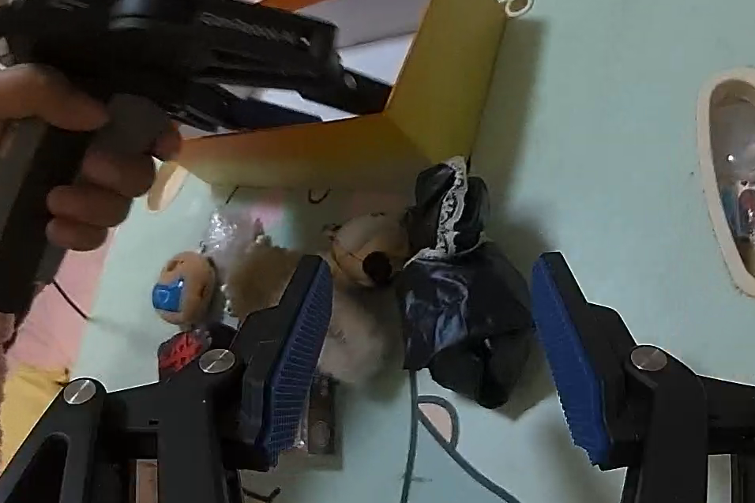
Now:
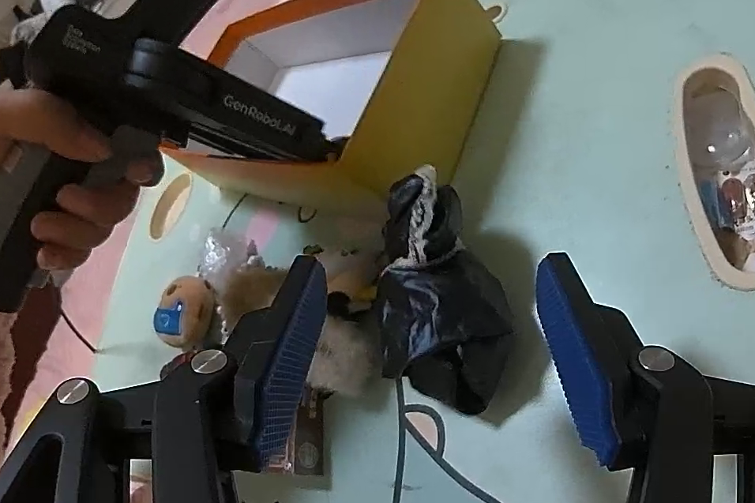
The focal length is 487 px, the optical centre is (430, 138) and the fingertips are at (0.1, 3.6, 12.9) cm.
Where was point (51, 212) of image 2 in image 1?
[66, 185]
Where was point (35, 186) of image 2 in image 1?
[32, 168]
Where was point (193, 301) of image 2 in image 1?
[195, 278]
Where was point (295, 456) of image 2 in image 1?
[308, 434]
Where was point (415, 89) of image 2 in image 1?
[432, 77]
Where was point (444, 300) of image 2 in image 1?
[472, 292]
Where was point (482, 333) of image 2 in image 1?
[508, 326]
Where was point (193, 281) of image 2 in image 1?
[195, 258]
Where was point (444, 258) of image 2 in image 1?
[470, 250]
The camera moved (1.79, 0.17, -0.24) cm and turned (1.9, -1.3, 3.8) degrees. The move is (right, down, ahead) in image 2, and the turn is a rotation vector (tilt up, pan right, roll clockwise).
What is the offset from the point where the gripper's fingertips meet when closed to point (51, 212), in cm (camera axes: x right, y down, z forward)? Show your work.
In image 1: (66, 185)
Lens distortion: too large to triangulate
Estimated depth ≈ 15.5 cm
Right of the camera ≈ -15.7 cm
Down from the camera ≈ 3.0 cm
From the fingertips = (right, down, depth) − fingertips = (-15.7, 3.0, 15.5) − (0.1, 3.6, 12.9) = (-15.8, -0.6, 2.6) cm
Between the fingers? no
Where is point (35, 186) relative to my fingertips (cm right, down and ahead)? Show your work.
In image 1: (32, 168)
Lens distortion: too large to triangulate
Estimated depth ≈ 14.9 cm
Right of the camera ≈ -16.1 cm
Down from the camera ≈ 1.9 cm
From the fingertips = (right, down, depth) − fingertips = (-16.1, 1.9, 14.9) − (0.1, 3.6, 12.9) = (-16.2, -1.7, 2.0) cm
Between the fingers? no
